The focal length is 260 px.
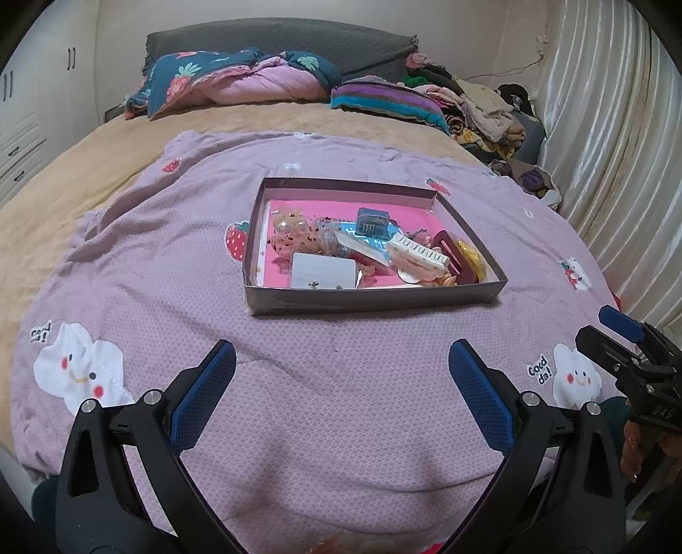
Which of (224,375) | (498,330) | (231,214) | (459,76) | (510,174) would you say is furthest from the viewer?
(459,76)

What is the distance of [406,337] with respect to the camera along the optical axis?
248mm

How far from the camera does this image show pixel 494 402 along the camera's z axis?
0.216 ft

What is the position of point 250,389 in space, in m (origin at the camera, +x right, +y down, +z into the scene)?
(-0.073, 0.095, 0.188)

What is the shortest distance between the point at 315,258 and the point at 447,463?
8.83 inches

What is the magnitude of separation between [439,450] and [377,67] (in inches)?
87.29

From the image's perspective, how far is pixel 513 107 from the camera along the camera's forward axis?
1.431 metres

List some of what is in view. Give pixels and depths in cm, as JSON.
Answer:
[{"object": "lilac quilt", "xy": [341, 405], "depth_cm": 19.2}, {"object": "shallow dark box", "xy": [371, 296], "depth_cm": 24.4}, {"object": "small blue-grey clip", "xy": [372, 221], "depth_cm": 34.2}, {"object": "white card", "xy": [323, 275], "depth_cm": 24.9}, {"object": "white clip", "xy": [420, 252], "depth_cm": 28.7}]

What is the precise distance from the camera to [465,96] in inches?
56.48

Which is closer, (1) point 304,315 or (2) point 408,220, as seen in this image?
(1) point 304,315

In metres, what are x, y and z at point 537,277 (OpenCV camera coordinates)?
(0.335, 0.010, 0.355)

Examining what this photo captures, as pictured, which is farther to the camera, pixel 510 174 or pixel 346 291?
pixel 510 174

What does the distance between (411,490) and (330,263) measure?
218 mm

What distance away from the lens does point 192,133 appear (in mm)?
549

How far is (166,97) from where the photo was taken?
2.660ft

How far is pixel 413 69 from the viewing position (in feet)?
4.844

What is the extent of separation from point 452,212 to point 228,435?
0.424 m

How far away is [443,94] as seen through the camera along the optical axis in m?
1.341
